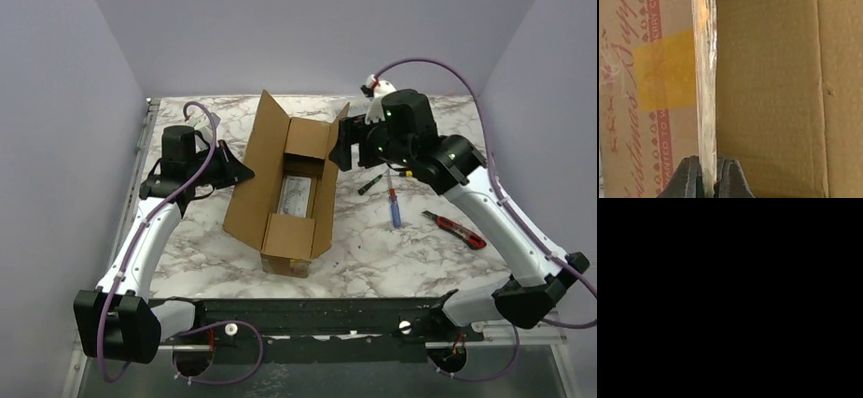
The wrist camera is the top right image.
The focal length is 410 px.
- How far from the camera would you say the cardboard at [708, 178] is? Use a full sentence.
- Along the camera's viewing axis, the cardboard at [708, 178] is 12.2 centimeters out.
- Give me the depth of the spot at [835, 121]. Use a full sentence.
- The photo places the spot at [835, 121] at a depth of 31.0 centimeters.
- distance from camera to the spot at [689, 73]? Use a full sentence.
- The spot at [689, 73] lies at roughly 21.5 centimeters from the camera.
